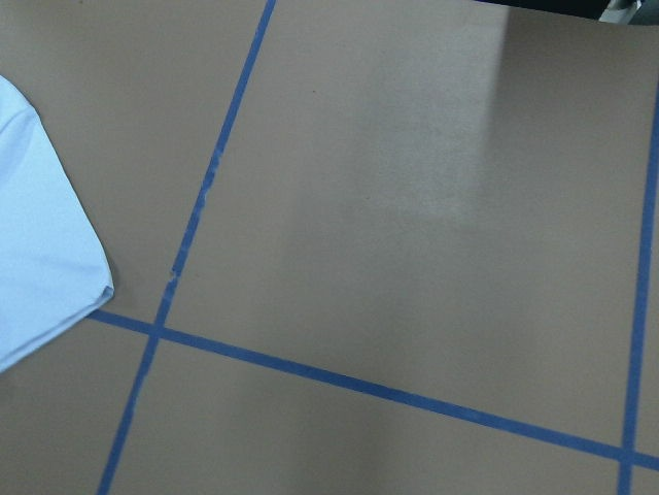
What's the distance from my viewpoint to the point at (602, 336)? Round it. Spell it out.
Forty centimetres.
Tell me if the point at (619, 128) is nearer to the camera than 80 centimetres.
Yes.
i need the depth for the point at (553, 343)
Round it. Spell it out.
Forty centimetres.
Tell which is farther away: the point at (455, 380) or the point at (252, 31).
The point at (252, 31).
